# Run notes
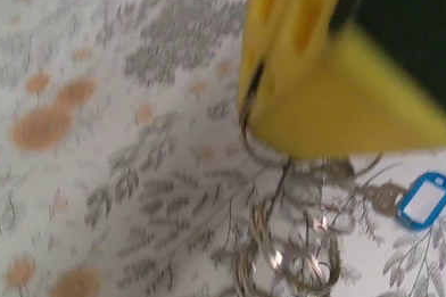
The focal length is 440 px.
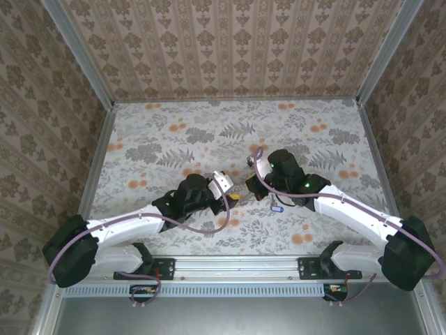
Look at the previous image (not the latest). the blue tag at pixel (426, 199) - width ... 2.3 centimetres
